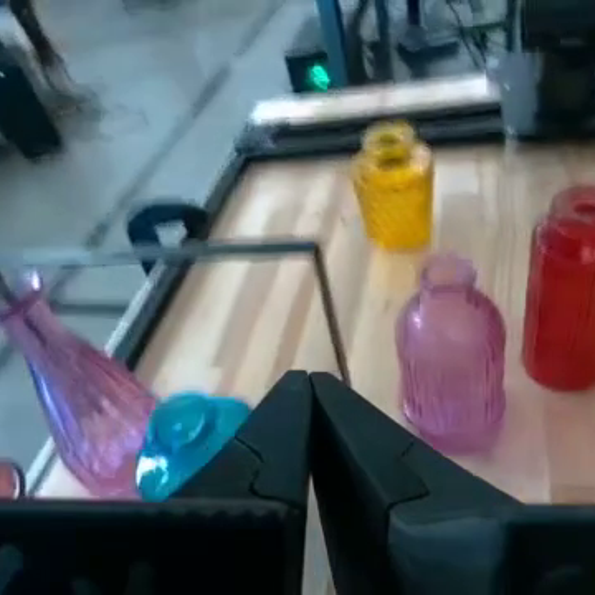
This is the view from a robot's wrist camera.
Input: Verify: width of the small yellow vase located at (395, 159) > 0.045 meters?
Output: yep
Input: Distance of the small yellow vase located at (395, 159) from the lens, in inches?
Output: about 17.9 inches
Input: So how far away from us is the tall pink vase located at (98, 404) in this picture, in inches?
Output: about 11.5 inches
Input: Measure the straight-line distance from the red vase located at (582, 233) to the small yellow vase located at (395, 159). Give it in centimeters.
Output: about 20.1 centimeters
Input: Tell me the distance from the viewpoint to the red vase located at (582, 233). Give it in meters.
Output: about 0.281 meters
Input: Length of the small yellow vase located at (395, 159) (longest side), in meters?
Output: about 0.110 meters
